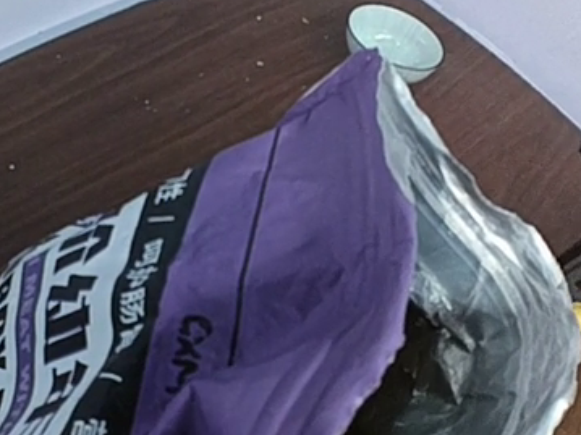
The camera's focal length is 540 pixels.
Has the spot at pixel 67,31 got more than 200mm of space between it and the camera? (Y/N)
Y

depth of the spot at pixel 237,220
145mm

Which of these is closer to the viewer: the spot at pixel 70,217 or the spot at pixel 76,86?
the spot at pixel 70,217

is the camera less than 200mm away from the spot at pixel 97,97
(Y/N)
N

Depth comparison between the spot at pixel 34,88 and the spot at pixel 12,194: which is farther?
the spot at pixel 34,88

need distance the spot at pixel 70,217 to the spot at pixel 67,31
247mm

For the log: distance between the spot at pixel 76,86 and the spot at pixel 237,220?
419mm

